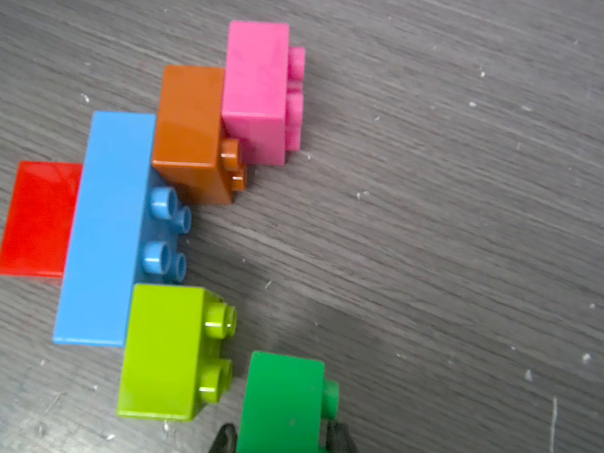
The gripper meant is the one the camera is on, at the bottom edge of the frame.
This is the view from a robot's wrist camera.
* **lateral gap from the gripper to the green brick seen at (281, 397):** 0.4 cm to the left.
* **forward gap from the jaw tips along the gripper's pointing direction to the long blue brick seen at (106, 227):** 1.9 cm.
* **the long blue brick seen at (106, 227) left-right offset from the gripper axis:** 5.0 cm to the left.
